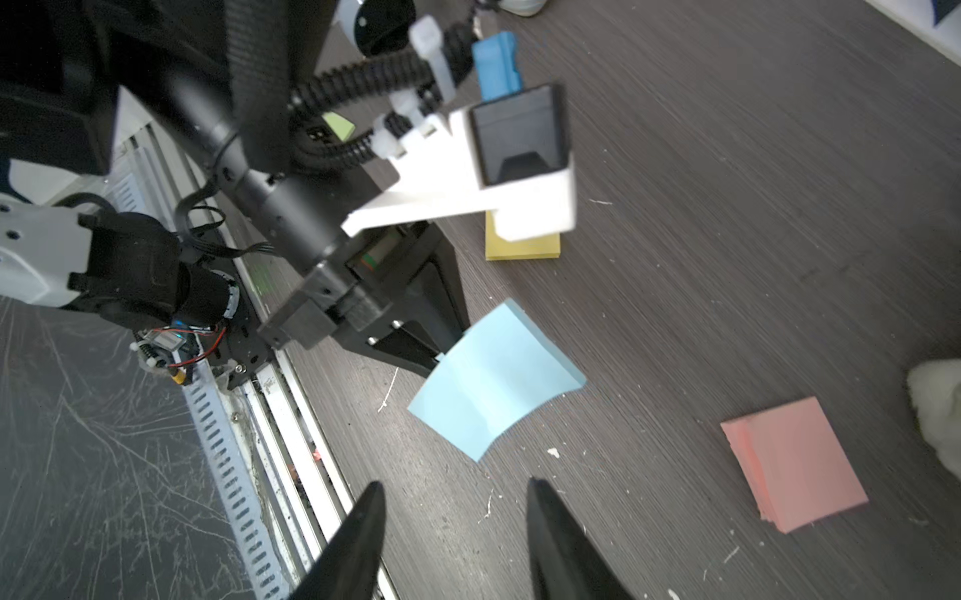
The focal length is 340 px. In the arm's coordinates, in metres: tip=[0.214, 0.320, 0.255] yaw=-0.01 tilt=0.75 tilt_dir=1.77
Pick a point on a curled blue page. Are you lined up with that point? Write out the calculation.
Curled blue page: pixel (505, 369)
Spot straight below the gripper: (512, 428)
Gap right in the image ≈ 0.008 m (as if seen from straight overhead; perspective puts the point's pixel left of the landing spot)
Gap up in the image ≈ 0.037 m
Image right, in the arm's axes = (cos(yaw), sin(yaw)) = (cos(-0.01), sin(-0.01)) = (1.000, -0.010)
Image up, in the arm's axes = (-sin(yaw), cos(yaw)) = (0.010, 1.000)
Move = gap right × image right + gap up × image up = 0.008 × (1.000, -0.010) + 0.037 × (0.010, 1.000) = (0.008, 0.037) m
Goal = tip + move = (0.214, 0.320) + (0.008, 0.037) = (0.222, 0.357) m
Length of the move = √(0.008² + 0.037²) = 0.038 m
Lined up (within 0.02 m)? 0.038 ≥ 0.02, so no
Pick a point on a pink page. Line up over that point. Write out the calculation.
Pink page: pixel (802, 480)
Spot straight below the gripper: (512, 428)
Gap right in the image ≈ 0.226 m
Gap up in the image ≈ -0.031 m
Image right, in the arm's axes = (cos(yaw), sin(yaw)) = (cos(-0.01), sin(-0.01)) = (1.000, -0.010)
Image up, in the arm's axes = (-sin(yaw), cos(yaw)) = (0.010, 1.000)
Move = gap right × image right + gap up × image up = 0.226 × (1.000, -0.010) + (-0.031) × (0.010, 1.000) = (0.226, -0.033) m
Goal = tip + move = (0.214, 0.320) + (0.226, -0.033) = (0.440, 0.287) m
Length of the move = √(0.226² + (-0.033)²) = 0.228 m
Lined up already (within 0.02 m)? 0.228 ≥ 0.02, so no
